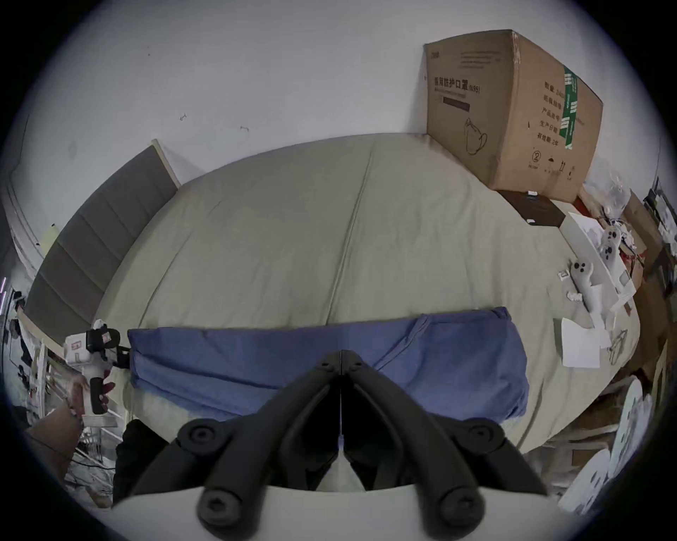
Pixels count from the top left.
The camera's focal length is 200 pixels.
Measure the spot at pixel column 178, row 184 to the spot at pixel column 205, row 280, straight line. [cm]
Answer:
111.2
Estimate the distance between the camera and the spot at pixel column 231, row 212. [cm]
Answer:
52.8
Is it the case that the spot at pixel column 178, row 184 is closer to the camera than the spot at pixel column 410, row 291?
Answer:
No.
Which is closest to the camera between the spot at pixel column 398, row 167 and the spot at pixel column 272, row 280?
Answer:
spot at pixel column 272, row 280
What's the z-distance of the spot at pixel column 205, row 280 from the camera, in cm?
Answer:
37.2
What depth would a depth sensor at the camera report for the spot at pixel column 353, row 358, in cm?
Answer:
9.6
